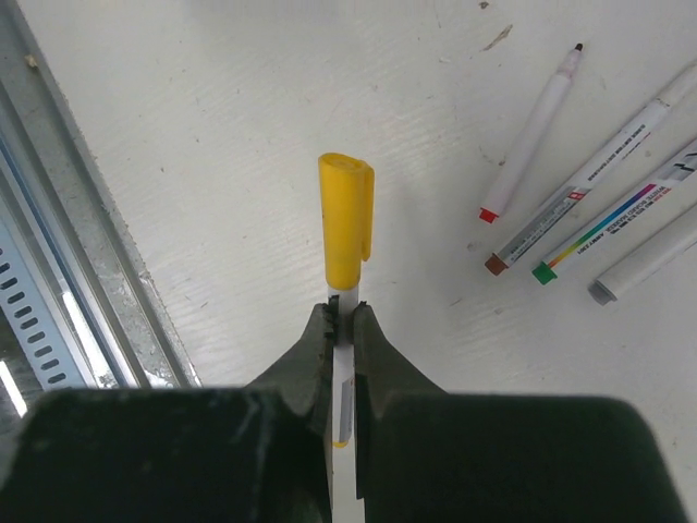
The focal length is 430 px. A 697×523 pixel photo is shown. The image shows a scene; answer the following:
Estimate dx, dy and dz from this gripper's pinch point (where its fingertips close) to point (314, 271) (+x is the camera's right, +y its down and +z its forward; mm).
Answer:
(-19, -14, 87)

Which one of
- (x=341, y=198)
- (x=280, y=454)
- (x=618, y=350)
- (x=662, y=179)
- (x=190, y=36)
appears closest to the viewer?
(x=280, y=454)

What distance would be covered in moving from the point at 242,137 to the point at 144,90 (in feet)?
0.22

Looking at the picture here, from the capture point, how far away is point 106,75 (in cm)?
24.5

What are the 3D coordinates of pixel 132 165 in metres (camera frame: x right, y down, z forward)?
(-0.130, -0.059, 0.251)

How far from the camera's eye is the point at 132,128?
24.7cm

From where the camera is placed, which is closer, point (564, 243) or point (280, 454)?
point (280, 454)

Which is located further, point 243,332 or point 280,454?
point 243,332

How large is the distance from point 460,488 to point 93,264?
30.2 centimetres

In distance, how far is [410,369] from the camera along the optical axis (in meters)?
0.09

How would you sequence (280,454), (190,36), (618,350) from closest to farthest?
1. (280,454)
2. (618,350)
3. (190,36)

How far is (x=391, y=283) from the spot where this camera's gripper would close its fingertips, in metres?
0.08

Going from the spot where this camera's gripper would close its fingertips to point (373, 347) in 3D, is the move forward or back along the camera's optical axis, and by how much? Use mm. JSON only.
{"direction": "back", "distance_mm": 46}

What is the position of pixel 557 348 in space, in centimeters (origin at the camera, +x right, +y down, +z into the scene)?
(10.5, 4.2, 21.4)

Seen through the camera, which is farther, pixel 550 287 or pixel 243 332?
pixel 243 332

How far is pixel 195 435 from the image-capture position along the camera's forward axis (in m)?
0.03

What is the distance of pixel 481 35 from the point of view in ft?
0.65

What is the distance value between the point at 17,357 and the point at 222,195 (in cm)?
20.8

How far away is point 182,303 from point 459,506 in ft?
0.84

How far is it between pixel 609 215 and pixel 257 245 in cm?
17.8

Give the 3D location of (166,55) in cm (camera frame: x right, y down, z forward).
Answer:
(-10.3, -11.7, 23.4)

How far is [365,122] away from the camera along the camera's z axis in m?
0.22

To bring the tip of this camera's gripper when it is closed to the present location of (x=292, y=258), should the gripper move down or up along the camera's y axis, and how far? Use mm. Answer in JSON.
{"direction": "up", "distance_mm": 21}

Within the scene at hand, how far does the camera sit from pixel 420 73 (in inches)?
8.10

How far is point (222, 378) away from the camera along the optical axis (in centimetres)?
26.3

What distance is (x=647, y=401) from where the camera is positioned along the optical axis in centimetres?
20.8

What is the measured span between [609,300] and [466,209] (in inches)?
3.07
